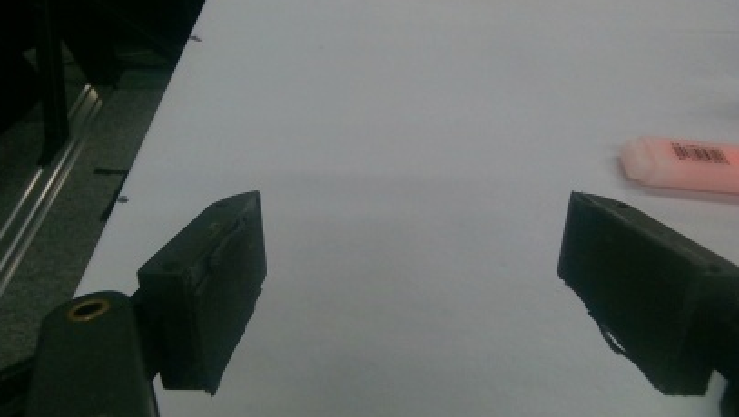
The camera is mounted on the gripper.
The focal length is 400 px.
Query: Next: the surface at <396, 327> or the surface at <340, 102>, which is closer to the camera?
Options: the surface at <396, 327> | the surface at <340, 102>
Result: the surface at <396, 327>
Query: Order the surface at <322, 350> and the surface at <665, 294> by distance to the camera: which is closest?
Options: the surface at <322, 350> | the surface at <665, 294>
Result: the surface at <665, 294>
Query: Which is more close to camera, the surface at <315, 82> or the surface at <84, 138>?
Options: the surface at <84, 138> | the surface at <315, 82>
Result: the surface at <315, 82>
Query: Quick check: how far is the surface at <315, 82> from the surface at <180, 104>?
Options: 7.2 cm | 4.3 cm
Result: 7.2 cm
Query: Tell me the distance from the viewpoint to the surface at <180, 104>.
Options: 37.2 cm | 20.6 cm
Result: 20.6 cm
